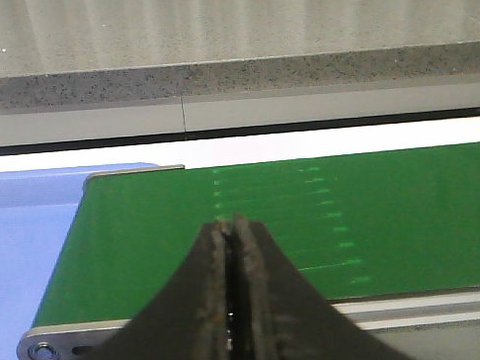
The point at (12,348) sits 0.324 meters from the camera.
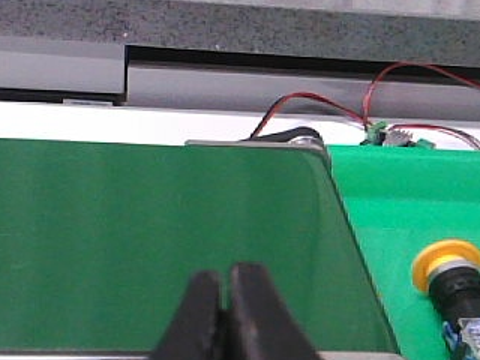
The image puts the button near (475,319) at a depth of 0.352 meters.
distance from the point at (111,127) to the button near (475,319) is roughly 0.295 meters
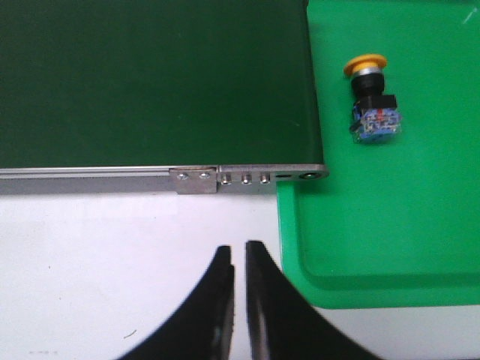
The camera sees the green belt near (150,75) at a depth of 0.271 meters.
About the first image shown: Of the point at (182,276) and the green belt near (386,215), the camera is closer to the point at (182,276).
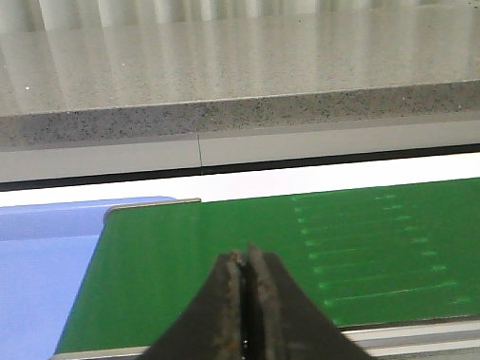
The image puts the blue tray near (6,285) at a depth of 0.405 meters.
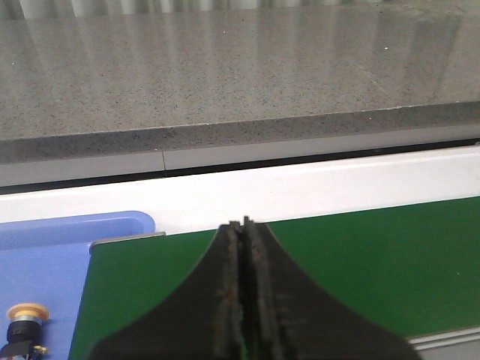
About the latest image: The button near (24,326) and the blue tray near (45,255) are 0.116 meters apart.
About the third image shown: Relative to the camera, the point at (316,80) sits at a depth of 0.359 meters.
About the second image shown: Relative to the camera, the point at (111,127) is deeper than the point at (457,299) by 0.169 meters.
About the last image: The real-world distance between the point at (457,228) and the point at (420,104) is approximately 0.249 meters.
